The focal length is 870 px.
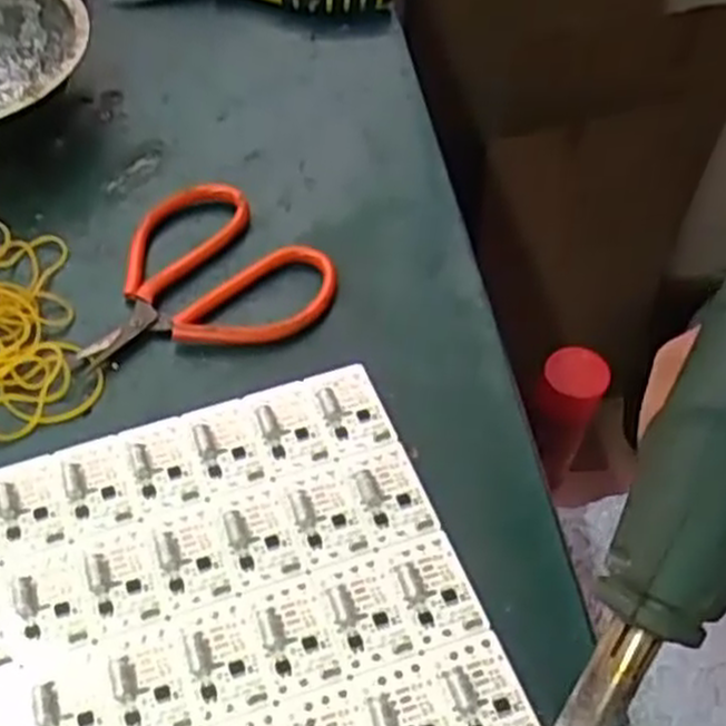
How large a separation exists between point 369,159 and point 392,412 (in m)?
0.139

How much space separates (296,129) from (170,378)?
15.0 centimetres

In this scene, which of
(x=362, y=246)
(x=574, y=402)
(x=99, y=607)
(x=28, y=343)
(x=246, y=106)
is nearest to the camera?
(x=99, y=607)

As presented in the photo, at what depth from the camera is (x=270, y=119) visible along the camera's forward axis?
0.437m

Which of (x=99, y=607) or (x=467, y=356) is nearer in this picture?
(x=99, y=607)

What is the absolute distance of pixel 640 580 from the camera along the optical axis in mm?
207

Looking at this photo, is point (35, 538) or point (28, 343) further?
point (28, 343)

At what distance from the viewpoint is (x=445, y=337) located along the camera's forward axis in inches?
14.56

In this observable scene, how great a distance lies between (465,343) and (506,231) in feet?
2.137

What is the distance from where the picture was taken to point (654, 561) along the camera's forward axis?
20.6 centimetres

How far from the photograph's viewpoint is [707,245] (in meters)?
1.115

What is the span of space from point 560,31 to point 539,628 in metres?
0.677

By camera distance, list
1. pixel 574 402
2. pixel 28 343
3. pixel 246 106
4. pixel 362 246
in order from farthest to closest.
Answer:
pixel 574 402, pixel 246 106, pixel 362 246, pixel 28 343

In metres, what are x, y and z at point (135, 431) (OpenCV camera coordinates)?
(-0.089, 0.027, 0.332)

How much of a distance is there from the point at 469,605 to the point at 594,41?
68.8 cm

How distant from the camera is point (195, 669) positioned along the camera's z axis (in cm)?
27.4

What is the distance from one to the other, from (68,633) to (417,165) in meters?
0.262

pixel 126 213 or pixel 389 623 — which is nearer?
pixel 389 623

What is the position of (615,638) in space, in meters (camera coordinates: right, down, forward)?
(0.062, 0.069, 0.216)

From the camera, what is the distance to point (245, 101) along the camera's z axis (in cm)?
44.4

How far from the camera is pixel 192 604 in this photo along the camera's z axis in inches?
11.45

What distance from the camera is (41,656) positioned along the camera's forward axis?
0.275 m

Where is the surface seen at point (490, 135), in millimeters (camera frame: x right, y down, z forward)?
(117, -211, 862)
